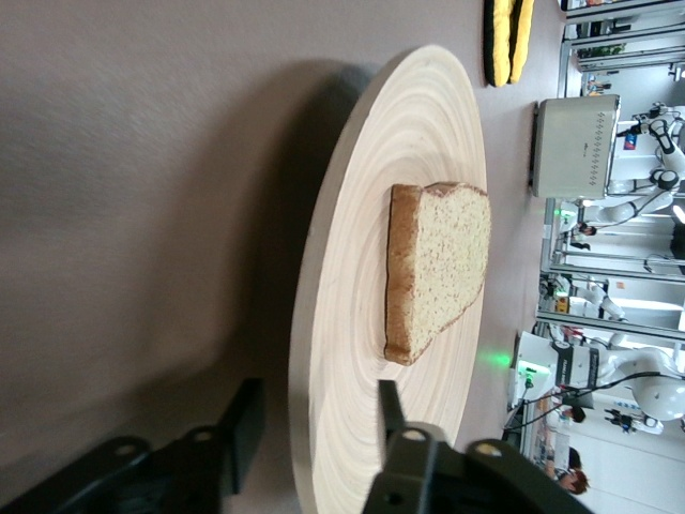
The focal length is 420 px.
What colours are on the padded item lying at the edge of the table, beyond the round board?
It is yellow and black.

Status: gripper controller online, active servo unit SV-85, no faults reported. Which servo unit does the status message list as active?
SV-85

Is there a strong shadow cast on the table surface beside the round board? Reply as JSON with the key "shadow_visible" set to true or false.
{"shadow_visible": true}

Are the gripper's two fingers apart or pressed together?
The two fingers are apart.

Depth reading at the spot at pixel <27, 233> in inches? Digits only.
4.1

